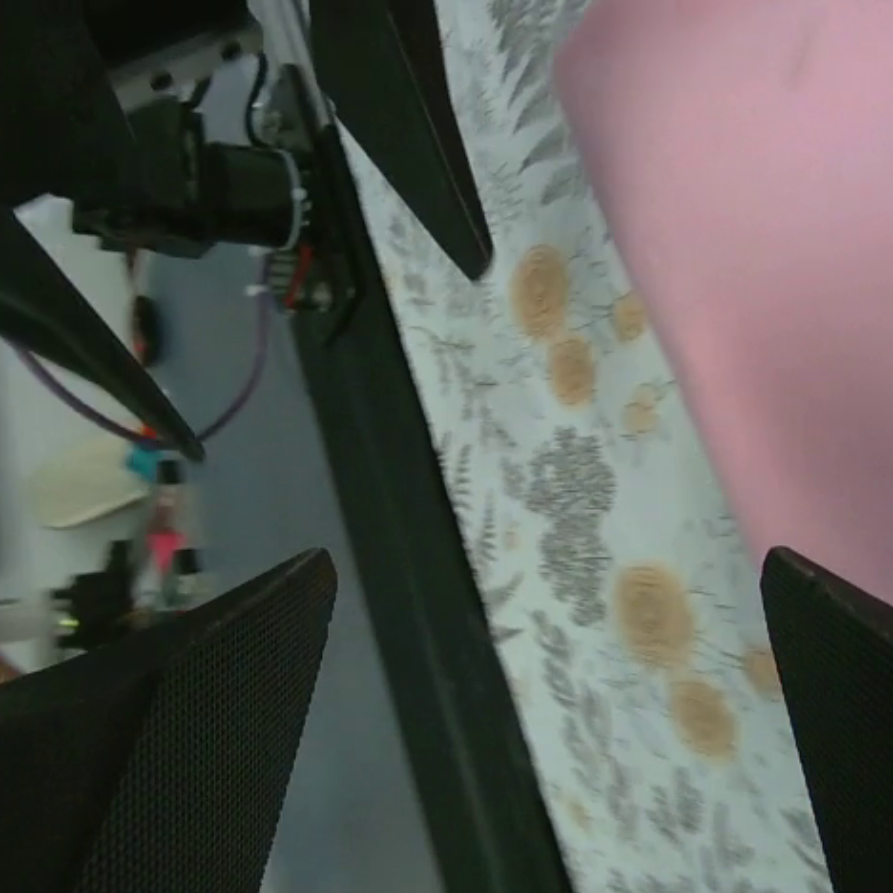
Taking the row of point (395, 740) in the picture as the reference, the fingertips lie above it.
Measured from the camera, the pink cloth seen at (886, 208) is 207 mm away.
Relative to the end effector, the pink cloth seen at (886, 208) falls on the right.
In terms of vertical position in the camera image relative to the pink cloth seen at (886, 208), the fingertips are further down.
